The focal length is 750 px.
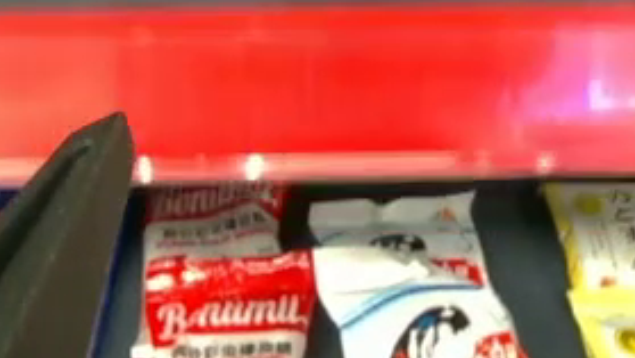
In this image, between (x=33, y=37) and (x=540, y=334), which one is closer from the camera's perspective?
(x=33, y=37)

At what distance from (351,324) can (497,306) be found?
103 mm

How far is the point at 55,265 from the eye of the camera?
97mm

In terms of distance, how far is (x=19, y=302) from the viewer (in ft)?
0.291

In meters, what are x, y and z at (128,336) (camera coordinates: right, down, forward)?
(-0.142, 0.119, 0.570)

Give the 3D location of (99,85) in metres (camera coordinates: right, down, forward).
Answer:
(-0.049, -0.021, 0.172)

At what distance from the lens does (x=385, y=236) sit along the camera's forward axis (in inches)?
23.64

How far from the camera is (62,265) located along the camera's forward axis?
9.8 centimetres

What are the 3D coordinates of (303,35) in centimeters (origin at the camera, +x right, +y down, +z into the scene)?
(-0.3, -3.2, 16.6)

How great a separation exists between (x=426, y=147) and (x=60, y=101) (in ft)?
0.279

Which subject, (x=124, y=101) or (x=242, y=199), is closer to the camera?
(x=124, y=101)

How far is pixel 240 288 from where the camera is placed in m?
0.557

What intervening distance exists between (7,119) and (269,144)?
61mm

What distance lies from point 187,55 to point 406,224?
0.468 meters

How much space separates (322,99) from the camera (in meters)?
0.171

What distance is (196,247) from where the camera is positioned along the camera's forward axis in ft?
1.972

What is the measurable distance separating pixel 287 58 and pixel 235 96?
0.60 inches

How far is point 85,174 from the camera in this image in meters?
0.111

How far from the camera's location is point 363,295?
505mm

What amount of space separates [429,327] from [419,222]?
0.146 metres

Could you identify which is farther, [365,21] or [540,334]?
[540,334]
